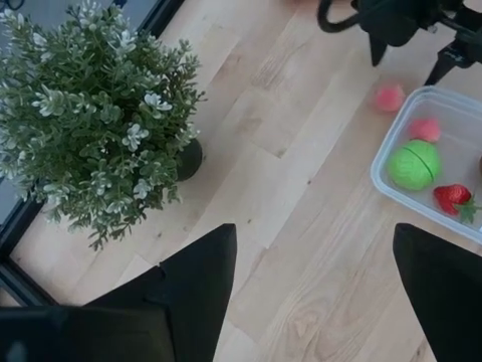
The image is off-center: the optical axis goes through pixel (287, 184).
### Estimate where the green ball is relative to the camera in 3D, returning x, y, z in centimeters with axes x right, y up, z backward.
12.6, 2.3, -32.5

